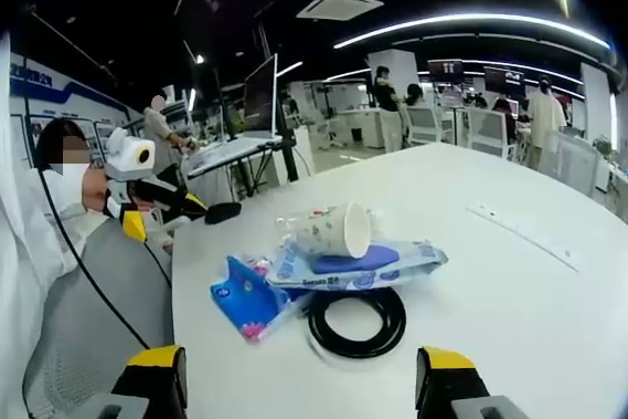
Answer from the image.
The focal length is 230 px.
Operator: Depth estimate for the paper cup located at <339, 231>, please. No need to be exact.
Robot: approx. 27 cm
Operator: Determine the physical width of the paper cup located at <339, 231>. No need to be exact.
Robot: approx. 6 cm
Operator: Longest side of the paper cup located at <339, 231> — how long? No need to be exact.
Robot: approx. 10 cm
